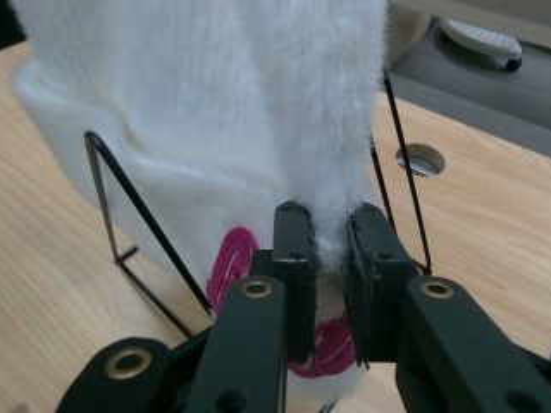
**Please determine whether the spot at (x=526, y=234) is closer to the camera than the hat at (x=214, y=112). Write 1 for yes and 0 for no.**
0

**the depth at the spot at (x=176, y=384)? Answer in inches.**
2.4 inches or so.

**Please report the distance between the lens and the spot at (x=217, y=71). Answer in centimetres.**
I'd estimate 12.3 centimetres.

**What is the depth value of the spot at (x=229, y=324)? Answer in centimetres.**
It's roughly 6.2 centimetres from the lens.

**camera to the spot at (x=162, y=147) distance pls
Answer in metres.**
Close to 0.159 metres.

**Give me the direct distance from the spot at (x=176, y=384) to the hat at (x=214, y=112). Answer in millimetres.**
Straight line: 95 millimetres.

